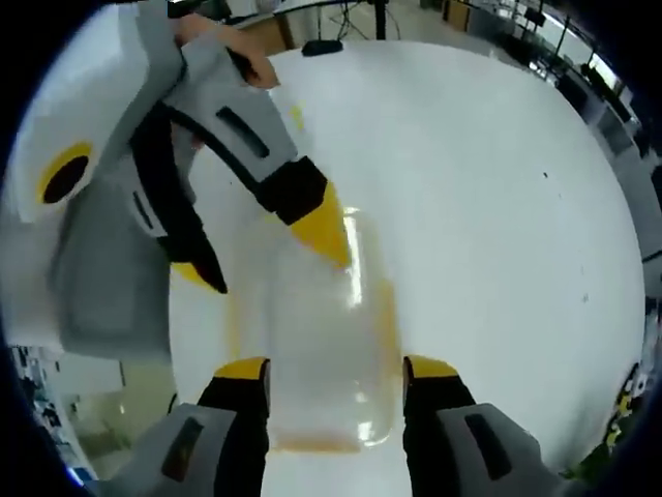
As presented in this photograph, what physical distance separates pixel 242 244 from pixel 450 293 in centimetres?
23.3

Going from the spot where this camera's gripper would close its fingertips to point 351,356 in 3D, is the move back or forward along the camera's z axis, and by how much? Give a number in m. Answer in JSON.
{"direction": "forward", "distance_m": 0.066}

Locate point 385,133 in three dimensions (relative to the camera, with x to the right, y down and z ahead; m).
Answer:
(0.070, -0.167, 0.260)

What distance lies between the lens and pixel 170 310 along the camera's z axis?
22.7 cm

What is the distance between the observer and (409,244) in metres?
0.22

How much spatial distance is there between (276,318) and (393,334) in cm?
11.7

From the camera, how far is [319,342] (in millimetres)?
201

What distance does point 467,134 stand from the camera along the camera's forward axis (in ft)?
0.82

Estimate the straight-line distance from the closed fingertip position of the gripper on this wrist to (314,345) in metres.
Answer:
0.09

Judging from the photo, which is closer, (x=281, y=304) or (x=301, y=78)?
(x=281, y=304)

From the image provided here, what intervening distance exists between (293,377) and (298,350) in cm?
3.0

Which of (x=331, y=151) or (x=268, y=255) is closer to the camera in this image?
(x=268, y=255)

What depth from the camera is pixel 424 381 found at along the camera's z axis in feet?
0.25

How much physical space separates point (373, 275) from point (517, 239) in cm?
19.4

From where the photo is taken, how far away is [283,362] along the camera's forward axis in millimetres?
199

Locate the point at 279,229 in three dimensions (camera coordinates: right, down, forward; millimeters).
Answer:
(-60, -29, 237)

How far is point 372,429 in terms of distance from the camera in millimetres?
170

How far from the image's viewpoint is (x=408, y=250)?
0.22 meters

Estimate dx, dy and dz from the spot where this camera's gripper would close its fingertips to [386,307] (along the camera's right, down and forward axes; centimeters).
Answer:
(3.9, -0.5, 7.6)

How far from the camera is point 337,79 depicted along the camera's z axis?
31.2cm

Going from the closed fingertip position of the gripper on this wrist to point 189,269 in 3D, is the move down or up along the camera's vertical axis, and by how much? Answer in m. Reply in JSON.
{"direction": "up", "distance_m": 0.046}

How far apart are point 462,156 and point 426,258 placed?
16.1cm

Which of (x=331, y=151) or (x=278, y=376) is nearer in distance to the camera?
(x=278, y=376)

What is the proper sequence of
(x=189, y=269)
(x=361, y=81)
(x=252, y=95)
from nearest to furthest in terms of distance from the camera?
(x=252, y=95) → (x=189, y=269) → (x=361, y=81)

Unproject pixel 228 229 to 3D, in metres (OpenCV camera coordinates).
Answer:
(-0.131, -0.032, 0.247)

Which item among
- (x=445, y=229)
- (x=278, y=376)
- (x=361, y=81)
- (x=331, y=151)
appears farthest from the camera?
(x=361, y=81)

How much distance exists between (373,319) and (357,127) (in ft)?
0.81
